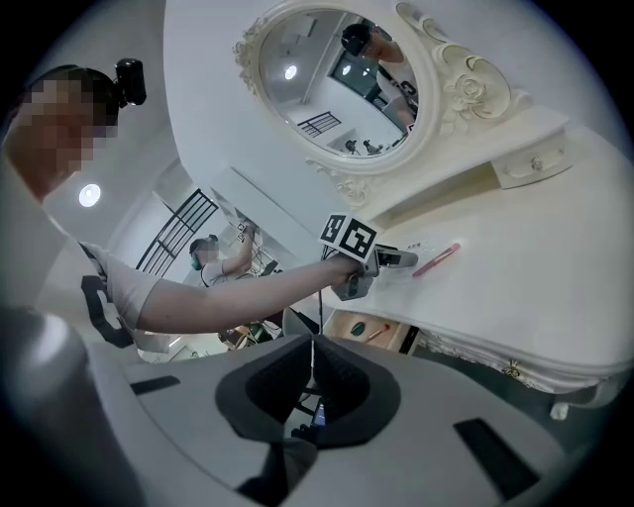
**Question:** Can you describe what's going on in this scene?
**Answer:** A person in a light short-sleeved shirt with a device strapped to their head is reaching over a white, ornate dressing table with a handheld gripper that carries black-and-white markers. A mirror above the table reflects the person, and an open drawer sits below the tabletop. Another person is working in the background of the bright white room.

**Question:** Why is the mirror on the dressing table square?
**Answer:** It isn't square; the mirror is oval.

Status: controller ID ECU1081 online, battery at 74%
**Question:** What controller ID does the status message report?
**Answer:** ECU1081

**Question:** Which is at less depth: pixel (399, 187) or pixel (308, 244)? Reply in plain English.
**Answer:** Of pixel (399, 187) and pixel (308, 244), the shallower in depth is pixel (399, 187).

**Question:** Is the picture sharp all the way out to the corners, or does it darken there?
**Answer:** It darkens to black at the corners.

